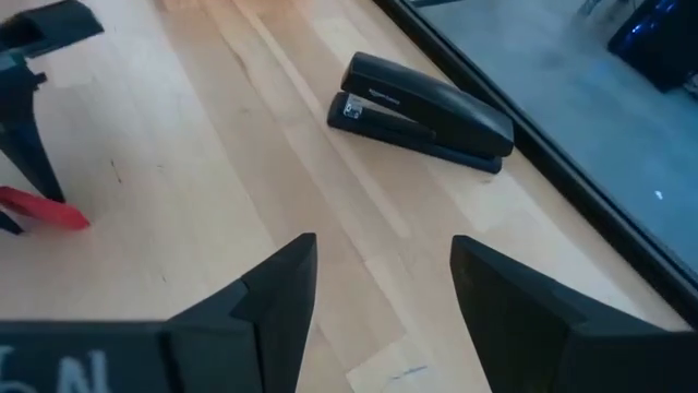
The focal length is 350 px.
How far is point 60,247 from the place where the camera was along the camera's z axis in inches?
8.25

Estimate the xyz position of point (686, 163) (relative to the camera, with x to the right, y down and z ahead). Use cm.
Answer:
(173.5, -16.3, 179.5)

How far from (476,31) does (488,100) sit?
2.141m

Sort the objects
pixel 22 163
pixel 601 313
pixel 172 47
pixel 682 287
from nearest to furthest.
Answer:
1. pixel 601 313
2. pixel 22 163
3. pixel 682 287
4. pixel 172 47

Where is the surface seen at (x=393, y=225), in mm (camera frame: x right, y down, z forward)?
(33, 22, 262)

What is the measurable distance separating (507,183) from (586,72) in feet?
7.749

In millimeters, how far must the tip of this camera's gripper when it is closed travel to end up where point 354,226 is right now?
146

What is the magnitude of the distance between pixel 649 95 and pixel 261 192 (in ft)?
8.826

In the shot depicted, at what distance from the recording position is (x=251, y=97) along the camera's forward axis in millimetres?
305

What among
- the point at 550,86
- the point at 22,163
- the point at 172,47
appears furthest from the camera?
the point at 550,86

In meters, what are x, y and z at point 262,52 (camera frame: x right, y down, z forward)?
(-0.082, -0.137, 0.339)

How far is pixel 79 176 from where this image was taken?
9.30 inches

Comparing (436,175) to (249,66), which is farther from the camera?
(249,66)

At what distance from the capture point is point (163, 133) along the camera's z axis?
267 mm

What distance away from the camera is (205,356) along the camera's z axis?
1.85 inches

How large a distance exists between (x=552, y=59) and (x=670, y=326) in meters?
2.328

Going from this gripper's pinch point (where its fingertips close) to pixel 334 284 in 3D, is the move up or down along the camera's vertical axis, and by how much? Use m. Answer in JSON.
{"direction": "down", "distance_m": 0.039}

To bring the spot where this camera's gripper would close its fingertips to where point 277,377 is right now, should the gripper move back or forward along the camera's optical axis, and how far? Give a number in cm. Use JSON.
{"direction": "back", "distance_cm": 3.0}

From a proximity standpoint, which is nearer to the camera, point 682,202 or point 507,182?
point 507,182

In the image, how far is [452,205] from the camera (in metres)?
0.282

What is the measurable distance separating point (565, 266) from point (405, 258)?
0.129m

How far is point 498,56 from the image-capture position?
6.727 feet

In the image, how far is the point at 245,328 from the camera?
0.195ft

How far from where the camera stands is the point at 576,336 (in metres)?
0.056

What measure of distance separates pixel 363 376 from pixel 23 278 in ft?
0.655

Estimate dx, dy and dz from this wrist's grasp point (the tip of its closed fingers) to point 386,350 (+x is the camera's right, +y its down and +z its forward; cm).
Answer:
(1.3, 7.5, 10.3)

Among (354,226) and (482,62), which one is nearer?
(354,226)
